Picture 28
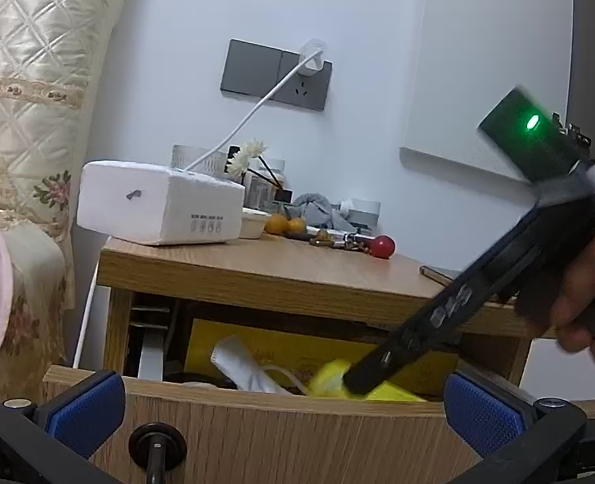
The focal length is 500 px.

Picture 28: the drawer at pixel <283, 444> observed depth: 18.9 centimeters
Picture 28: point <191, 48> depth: 72.0 centimeters
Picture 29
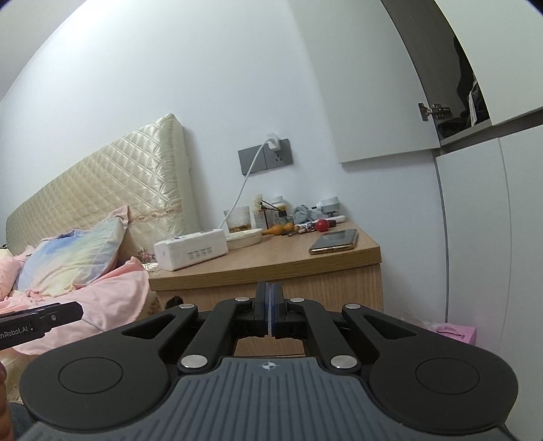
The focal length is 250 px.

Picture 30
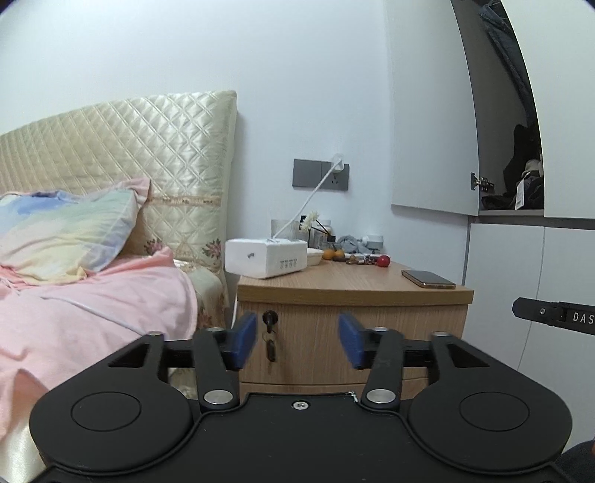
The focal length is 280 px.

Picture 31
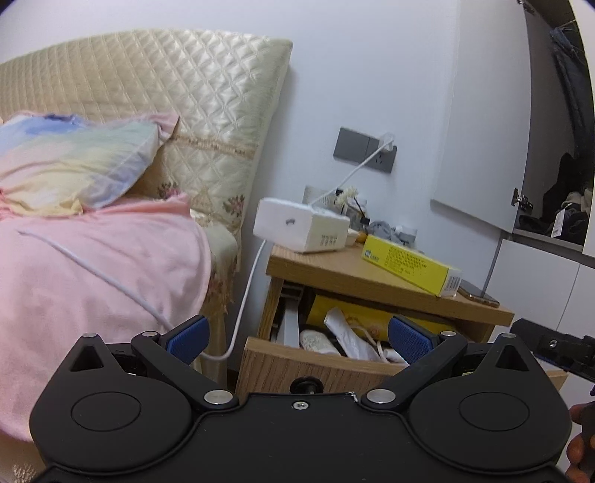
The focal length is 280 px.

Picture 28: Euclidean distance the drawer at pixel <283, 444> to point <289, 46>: 69.4 centimeters
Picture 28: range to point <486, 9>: 80.3 centimeters
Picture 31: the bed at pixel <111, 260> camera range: 21.2 centimeters
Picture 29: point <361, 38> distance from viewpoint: 63.8 centimeters
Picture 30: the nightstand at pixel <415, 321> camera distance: 41.6 centimeters
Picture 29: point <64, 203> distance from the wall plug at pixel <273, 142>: 94.4 centimeters
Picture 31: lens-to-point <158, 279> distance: 24.9 centimeters
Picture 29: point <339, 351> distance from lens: 6.1 centimeters
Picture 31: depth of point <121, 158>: 40.9 centimeters
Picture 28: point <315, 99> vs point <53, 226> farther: Point <315, 99>
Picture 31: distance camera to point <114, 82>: 50.7 centimeters
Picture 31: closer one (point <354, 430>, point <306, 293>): Point <354, 430>
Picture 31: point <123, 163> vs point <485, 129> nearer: Point <123, 163>
